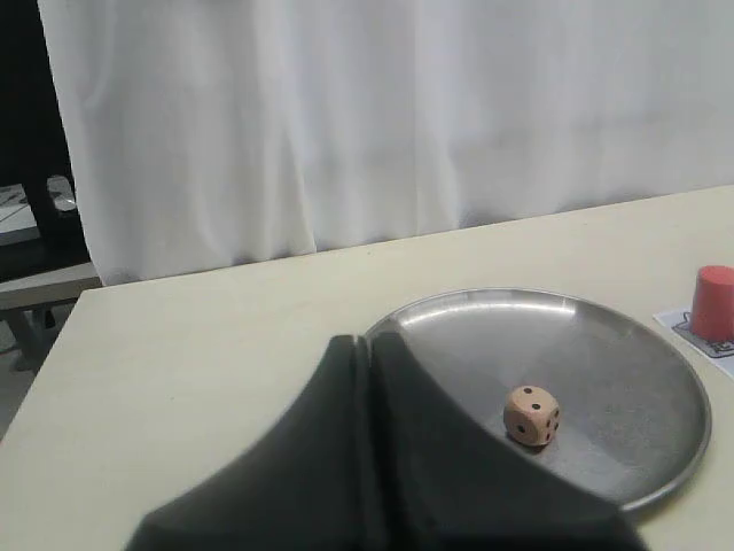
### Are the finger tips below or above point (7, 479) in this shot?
The finger tips appear above point (7, 479) in the shot.

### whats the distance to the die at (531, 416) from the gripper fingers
My estimate: 11.1 in.

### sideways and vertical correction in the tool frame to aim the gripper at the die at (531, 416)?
It's 4.2 in right and 6.2 in down.

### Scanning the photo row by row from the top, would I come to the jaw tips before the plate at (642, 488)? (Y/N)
Y.

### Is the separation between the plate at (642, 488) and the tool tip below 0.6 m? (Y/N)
Y

